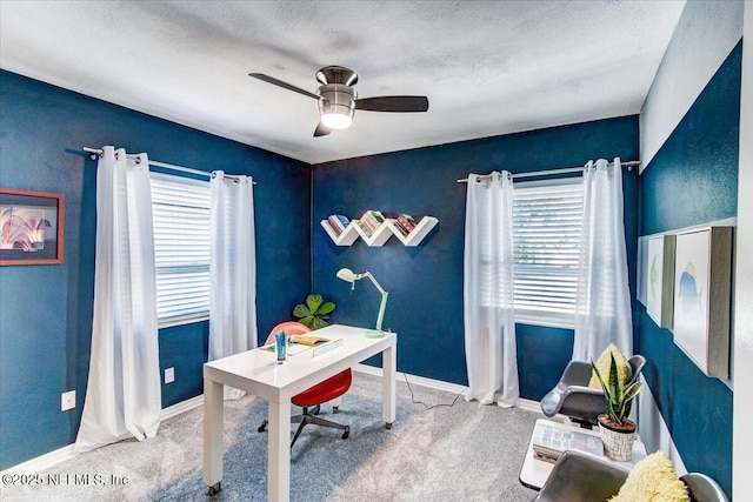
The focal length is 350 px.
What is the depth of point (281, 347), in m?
2.164
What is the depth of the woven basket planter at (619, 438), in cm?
153.6
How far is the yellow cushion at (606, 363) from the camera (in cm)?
207.6
